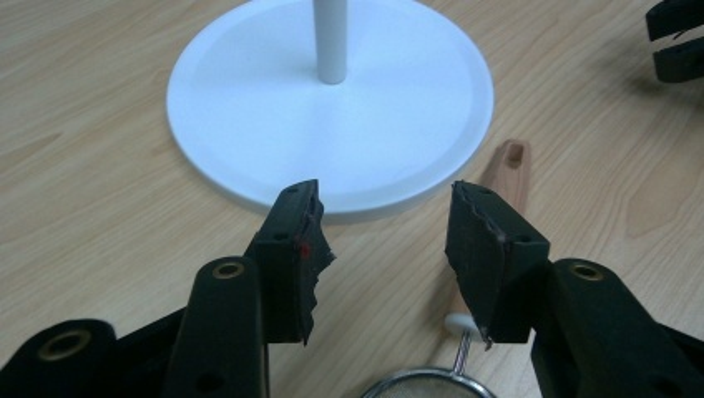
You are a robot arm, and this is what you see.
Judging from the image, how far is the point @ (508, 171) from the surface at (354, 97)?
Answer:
About 10.5 centimetres apart.
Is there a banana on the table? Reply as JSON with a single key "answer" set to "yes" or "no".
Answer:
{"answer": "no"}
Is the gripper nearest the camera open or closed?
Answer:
The gripper is open, with a gap between its two jaws.
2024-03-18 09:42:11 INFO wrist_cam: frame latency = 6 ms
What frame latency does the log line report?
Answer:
6 ms
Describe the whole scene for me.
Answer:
A black two-jaw gripper reaches over a light wood-grain surface. Beyond it is a round white base with a post rising from it, and a wooden-handled utensil with a metal rim lies partly behind the right jaw. Part of another black object shows at the upper right.
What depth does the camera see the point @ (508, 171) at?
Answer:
19.6 centimetres or so.
